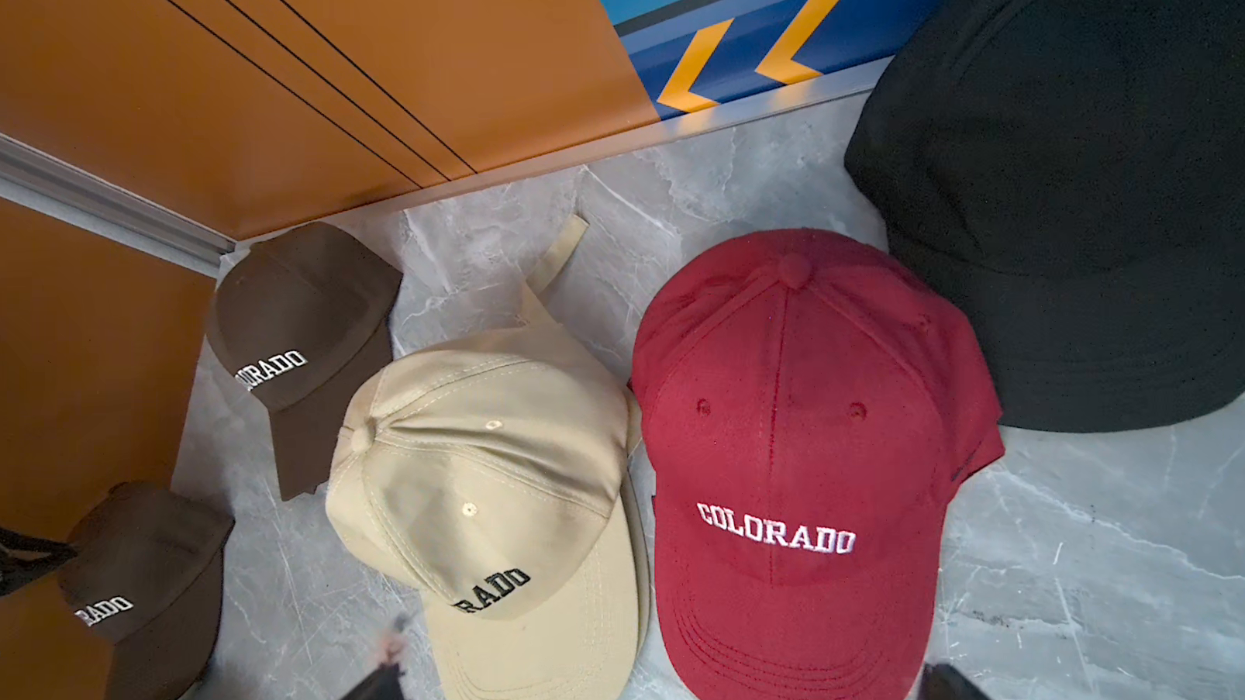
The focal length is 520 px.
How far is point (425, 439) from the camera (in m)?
0.29
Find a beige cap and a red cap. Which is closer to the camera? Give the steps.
Beige cap: at (477, 465), depth ≈ 30.1 cm
Red cap: at (819, 401), depth ≈ 22.8 cm
Comparison: 22.8 < 30.1
Answer: red cap
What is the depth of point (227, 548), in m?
0.53
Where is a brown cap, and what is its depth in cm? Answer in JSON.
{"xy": [142, 578], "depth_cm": 48.7}
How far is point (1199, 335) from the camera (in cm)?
26.3
